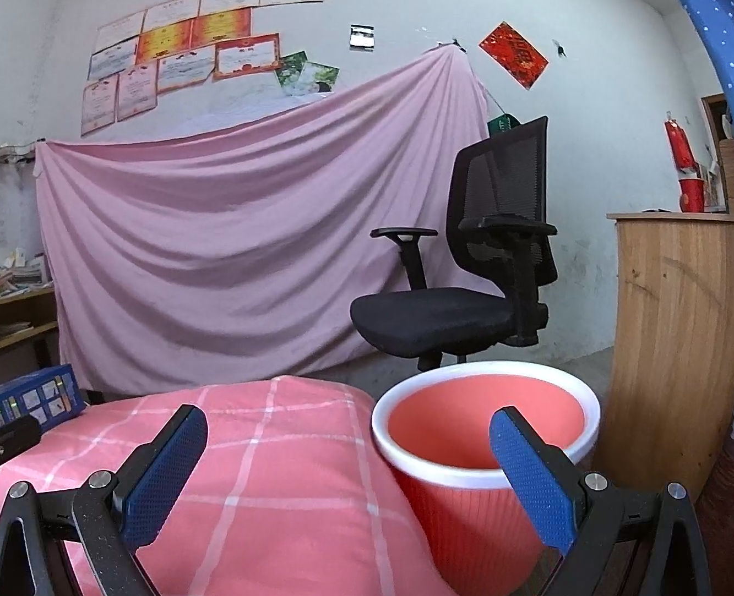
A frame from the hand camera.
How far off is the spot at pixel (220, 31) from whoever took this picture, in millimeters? Maybe 1012 millimeters.
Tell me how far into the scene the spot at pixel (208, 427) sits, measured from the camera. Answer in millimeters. Looks like 344 millimeters.
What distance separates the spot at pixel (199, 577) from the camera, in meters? 0.122 meters or so.
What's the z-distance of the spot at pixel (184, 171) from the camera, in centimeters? I'd estimate 101.9 centimeters.
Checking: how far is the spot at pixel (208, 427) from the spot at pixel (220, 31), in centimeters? Around 152.5 centimeters, point to point.
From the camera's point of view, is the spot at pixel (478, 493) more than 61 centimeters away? no
